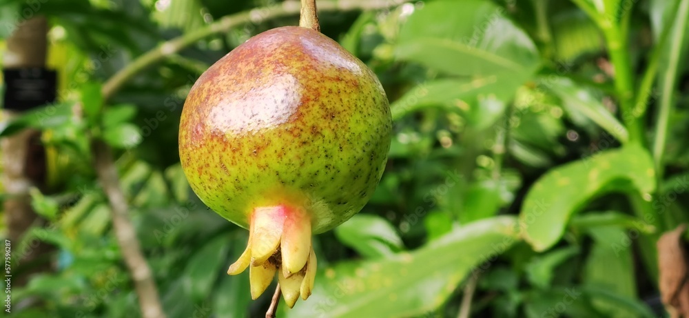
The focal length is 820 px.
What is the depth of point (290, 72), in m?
0.301
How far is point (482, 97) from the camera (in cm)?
63.5
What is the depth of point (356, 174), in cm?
30.4
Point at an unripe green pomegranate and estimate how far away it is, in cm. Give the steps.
Location: (284, 148)
Edge pixels: (255, 297), (295, 26)
Apparent span = sqrt((295 - 255)**2 + (297 - 26)**2) = 274 px
Real span ~ 10.1 cm
Distance = focal length * real span / apparent span = 820 * 10.1 / 274 = 30.2 cm
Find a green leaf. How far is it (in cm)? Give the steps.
Location: (587, 186)
Edge pixels: (521, 225), (648, 153)
Apparent span = sqrt((648 - 521)**2 + (225 - 153)**2) = 146 px
Real span ~ 10.4 cm
Distance = focal length * real span / apparent span = 820 * 10.4 / 146 = 58.4 cm
